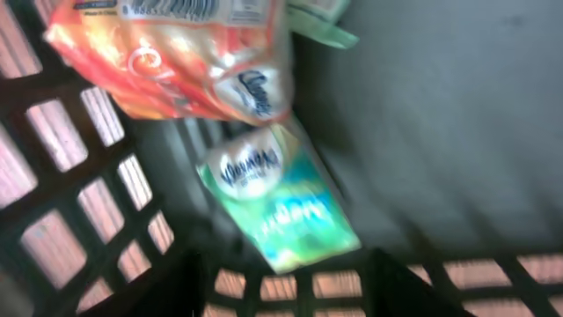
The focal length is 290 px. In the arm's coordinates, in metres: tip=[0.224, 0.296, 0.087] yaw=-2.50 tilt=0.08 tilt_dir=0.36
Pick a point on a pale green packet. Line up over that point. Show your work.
Pale green packet: pixel (262, 173)
Spot straight below the gripper: (288, 196)
Error right in the image ≈ -0.012 m
Error up in the image ≈ 0.011 m
Image right, in the arm's axes = (cos(yaw), sin(yaw)) = (cos(-2.50), sin(-2.50)) = (-0.801, -0.598)
Image up, in the arm's axes = (-sin(yaw), cos(yaw)) = (0.598, -0.801)
Move = error right · image right + error up · image up = -0.012 · (-0.801, -0.598) + 0.011 · (0.598, -0.801) = (0.016, -0.002) m
Goal = tip + move = (0.224, 0.296) + (0.016, -0.002) = (0.240, 0.294) m
Length of the move = √(0.016² + (-0.002)²) = 0.016 m
Lined up before moving (within 0.02 m)? 0.016 < 0.02, so yes
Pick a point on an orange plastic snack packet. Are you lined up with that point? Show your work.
Orange plastic snack packet: pixel (186, 57)
Spot straight below the gripper: (288, 196)
Error right in the image ≈ -0.031 m
Error up in the image ≈ 0.062 m
Image right, in the arm's axes = (cos(yaw), sin(yaw)) = (cos(-2.50), sin(-2.50)) = (-0.801, -0.598)
Image up, in the arm's axes = (-sin(yaw), cos(yaw)) = (0.598, -0.801)
Move = error right · image right + error up · image up = -0.031 · (-0.801, -0.598) + 0.062 · (0.598, -0.801) = (0.062, -0.031) m
Goal = tip + move = (0.224, 0.296) + (0.062, -0.031) = (0.286, 0.265) m
Length of the move = √(0.062² + (-0.031)²) = 0.069 m
Lined up (within 0.02 m)? 0.069 ≥ 0.02, so no
